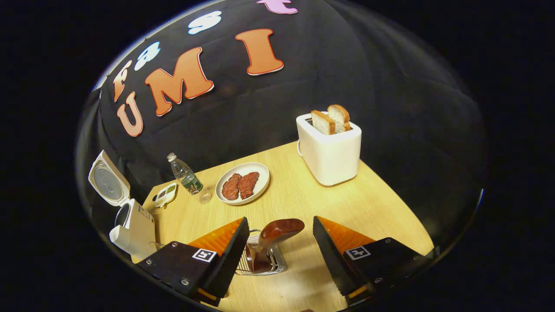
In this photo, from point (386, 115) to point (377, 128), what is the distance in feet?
0.339

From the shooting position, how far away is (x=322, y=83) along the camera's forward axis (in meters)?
0.563

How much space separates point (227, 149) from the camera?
70.8 cm

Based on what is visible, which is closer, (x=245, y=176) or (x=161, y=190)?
(x=245, y=176)

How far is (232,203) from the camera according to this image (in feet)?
1.221

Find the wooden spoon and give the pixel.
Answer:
(270, 242)

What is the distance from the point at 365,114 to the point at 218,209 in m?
0.817

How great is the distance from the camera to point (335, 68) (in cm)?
49.8

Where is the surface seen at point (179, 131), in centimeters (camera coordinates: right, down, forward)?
(-51.9, -16.2, 58.7)

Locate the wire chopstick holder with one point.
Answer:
(281,266)

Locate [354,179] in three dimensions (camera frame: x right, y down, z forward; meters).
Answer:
(0.218, 0.068, 0.352)

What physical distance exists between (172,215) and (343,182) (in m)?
0.643

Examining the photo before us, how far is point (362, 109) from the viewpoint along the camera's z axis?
592mm

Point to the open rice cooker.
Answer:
[132, 227]

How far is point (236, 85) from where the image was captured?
0.518 metres

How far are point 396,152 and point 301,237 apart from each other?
65.3 cm

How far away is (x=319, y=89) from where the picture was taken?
584 mm

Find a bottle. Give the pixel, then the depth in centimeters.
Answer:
[187,179], 36.9 centimeters

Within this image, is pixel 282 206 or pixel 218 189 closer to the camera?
pixel 282 206

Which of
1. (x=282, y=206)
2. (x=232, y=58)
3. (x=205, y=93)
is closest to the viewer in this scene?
(x=282, y=206)

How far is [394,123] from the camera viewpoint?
18.63 inches
